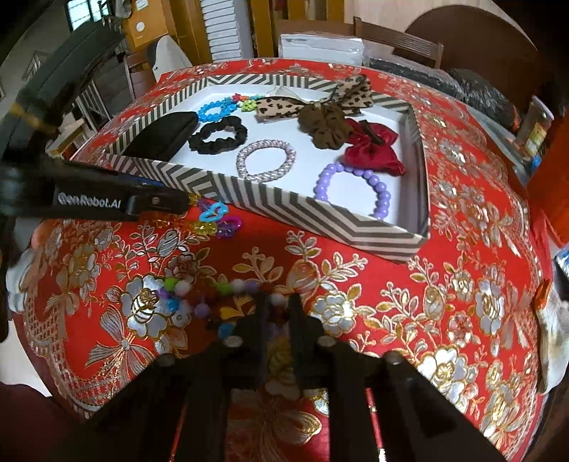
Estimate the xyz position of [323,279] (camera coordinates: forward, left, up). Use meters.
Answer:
(0.136, -0.031, -0.023)

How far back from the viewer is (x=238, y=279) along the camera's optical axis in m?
0.140

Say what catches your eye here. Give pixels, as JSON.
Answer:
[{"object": "multicoloured bead bracelet", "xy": [198, 295]}]

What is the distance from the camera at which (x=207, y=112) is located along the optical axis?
267 millimetres

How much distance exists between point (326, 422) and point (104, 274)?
20.3 cm

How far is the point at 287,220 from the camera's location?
0.499 feet

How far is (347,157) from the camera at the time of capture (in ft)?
0.541

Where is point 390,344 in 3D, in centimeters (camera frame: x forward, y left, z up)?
(11.0, -7.2, -6.2)

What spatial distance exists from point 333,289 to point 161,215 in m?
0.153

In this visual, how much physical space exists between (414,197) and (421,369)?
0.415 ft

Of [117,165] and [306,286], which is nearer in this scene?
[306,286]

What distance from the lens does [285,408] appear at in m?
0.097

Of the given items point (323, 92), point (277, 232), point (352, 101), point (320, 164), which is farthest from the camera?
point (323, 92)

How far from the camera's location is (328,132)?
19.0 centimetres

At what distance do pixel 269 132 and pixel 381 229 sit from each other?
17.2 cm

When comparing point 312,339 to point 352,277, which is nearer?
point 312,339

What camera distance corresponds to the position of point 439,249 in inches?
5.45

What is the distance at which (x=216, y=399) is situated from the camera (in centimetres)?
5.1
